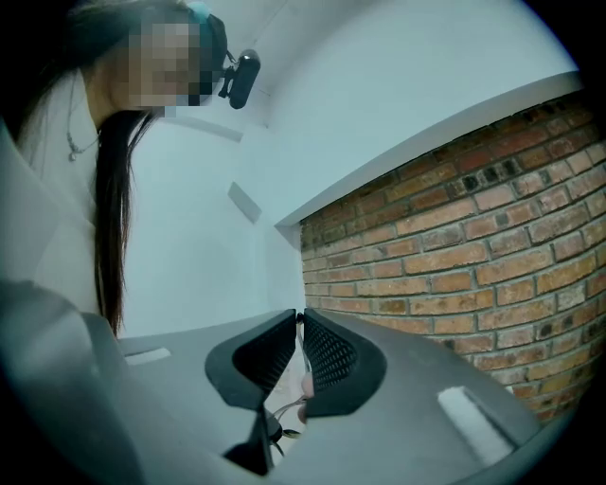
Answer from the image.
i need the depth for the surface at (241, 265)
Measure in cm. 63.9
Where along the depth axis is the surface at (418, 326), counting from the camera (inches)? 12.0
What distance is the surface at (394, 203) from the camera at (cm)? 41.6
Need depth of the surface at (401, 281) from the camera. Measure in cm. 37.1
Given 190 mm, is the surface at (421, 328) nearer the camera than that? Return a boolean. false
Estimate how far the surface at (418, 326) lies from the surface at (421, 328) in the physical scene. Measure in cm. 1.0
